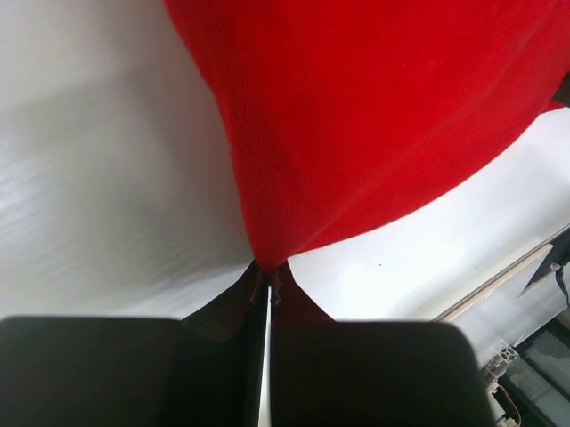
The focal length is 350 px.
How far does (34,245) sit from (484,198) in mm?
249

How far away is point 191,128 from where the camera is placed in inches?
4.02

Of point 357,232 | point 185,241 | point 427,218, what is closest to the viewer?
point 185,241

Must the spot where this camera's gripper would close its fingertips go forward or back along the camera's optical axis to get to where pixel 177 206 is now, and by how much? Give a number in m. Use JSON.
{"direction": "back", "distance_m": 0.033}

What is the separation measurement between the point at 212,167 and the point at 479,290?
0.346 meters

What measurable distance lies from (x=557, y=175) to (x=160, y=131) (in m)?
0.311

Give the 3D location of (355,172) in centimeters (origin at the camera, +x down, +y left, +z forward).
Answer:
(-1.7, -2.7, 13.2)

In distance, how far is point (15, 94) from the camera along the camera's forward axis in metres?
0.077

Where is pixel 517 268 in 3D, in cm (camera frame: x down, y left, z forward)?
(5.5, -24.7, 36.8)

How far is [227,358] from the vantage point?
0.047m

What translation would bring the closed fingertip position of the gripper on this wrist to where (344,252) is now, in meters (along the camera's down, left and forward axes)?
(0.002, -0.038, 0.038)

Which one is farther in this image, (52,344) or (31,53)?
(31,53)

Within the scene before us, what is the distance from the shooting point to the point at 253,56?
0.091 meters

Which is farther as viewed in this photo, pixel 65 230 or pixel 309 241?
pixel 309 241

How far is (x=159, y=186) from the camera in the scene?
0.109 metres

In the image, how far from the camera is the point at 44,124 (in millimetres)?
83

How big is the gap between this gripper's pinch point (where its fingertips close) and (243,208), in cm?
3.1

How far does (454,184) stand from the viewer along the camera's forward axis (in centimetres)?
18.3

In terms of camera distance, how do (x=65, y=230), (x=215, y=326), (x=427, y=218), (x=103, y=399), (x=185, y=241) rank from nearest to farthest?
1. (x=103, y=399)
2. (x=215, y=326)
3. (x=65, y=230)
4. (x=185, y=241)
5. (x=427, y=218)

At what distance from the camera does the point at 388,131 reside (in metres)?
0.129

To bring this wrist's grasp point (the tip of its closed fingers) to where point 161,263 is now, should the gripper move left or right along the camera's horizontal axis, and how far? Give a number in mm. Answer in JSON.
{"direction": "left", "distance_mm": 39}

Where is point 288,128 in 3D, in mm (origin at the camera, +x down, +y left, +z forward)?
(-28, -1, 109)

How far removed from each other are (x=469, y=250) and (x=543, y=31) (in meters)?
0.175

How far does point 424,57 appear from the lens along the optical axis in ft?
0.387

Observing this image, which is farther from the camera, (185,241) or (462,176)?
(462,176)

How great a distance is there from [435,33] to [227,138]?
77 mm

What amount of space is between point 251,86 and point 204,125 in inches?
0.74
